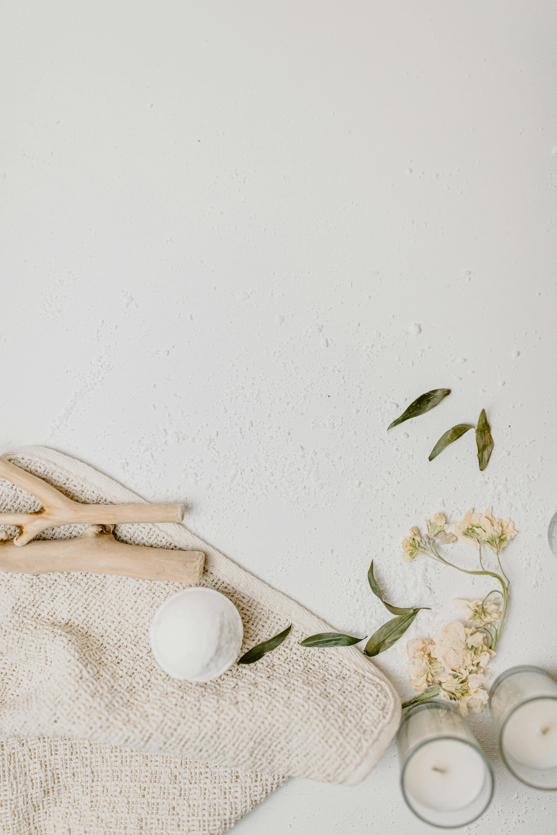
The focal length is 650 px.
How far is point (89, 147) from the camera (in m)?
0.483
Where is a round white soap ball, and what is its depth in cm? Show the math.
Pixel: (196, 635)
Edges: (166, 672), (226, 597)
Size in the image = √((226 − 166)² + (672 − 597)²) = 96 px
Actual size ≈ 6.5 cm
Depth = focal length × actual size ÷ size in the image = 650 × 6.5 ÷ 96 = 44.0 cm
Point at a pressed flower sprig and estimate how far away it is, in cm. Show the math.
Pixel: (484, 616)
Edges: (451, 700), (471, 509)
Size in the image = √((471 − 451)² + (700 − 509)²) = 192 px
Actual size ≈ 13.7 cm
Depth = focal length × actual size ÷ size in the image = 650 × 13.7 ÷ 192 = 46.4 cm
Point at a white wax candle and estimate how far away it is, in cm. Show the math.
Pixel: (445, 775)
Edges: (404, 781), (484, 769)
Size in the image = √((484 − 404)² + (781 − 769)²) = 81 px
Actual size ≈ 5.3 cm
Depth = focal length × actual size ÷ size in the image = 650 × 5.3 ÷ 81 = 42.5 cm
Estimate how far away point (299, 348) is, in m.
0.479
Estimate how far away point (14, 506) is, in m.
0.488
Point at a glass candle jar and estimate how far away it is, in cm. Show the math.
Pixel: (442, 766)
Edges: (420, 704), (462, 826)
Size in the image = √((462 − 420)² + (826 − 704)²) = 129 px
Actual size ≈ 8.5 cm
Depth = focal length × actual size ÷ size in the image = 650 × 8.5 ÷ 129 = 42.8 cm
